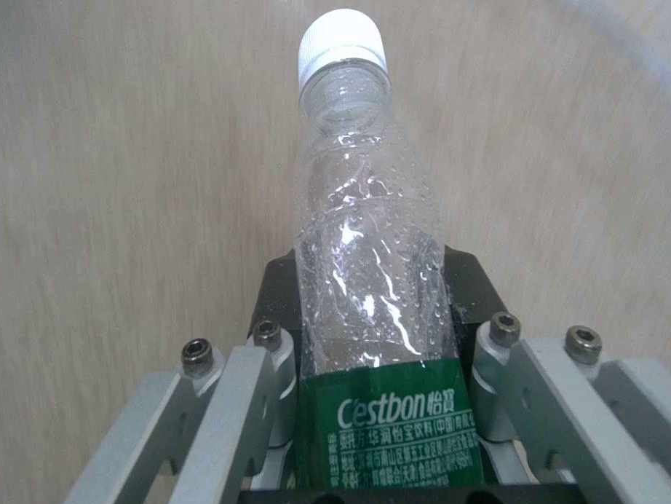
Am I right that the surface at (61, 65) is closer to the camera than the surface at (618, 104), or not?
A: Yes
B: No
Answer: A: Yes
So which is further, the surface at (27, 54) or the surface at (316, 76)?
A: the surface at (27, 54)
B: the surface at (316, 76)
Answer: A: the surface at (27, 54)
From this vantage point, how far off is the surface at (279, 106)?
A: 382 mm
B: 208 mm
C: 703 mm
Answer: B: 208 mm
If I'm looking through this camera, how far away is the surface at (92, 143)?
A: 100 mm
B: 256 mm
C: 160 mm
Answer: C: 160 mm
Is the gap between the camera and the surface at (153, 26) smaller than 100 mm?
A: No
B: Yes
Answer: A: No
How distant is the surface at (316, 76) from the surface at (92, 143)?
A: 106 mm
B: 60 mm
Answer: A: 106 mm
